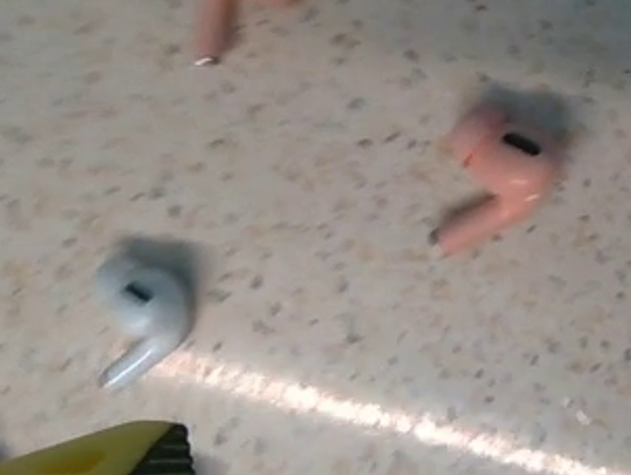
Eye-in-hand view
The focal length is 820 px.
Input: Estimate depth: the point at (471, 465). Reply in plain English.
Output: The camera is separated from the point at (471, 465) by 17.7 centimetres.
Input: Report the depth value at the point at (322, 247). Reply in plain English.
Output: From the look of it, the point at (322, 247) is 17.6 centimetres from the camera.
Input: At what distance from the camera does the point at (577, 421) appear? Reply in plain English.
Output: The camera is separated from the point at (577, 421) by 16.6 centimetres.
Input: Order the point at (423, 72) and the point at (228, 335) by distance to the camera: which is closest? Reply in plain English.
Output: Between the point at (423, 72) and the point at (228, 335), the lens is nearest to the point at (423, 72).
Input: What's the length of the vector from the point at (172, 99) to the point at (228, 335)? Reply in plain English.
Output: As the crow flies, the point at (172, 99) to the point at (228, 335) is 5.4 centimetres.
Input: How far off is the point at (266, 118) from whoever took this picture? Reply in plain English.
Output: The scene depth at the point at (266, 118) is 17.3 centimetres.
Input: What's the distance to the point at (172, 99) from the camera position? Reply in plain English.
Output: Looking through the camera, the point at (172, 99) is about 17.9 centimetres away.
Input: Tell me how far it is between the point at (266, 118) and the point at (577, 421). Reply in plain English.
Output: The actual distance between the point at (266, 118) and the point at (577, 421) is close to 9.0 centimetres.
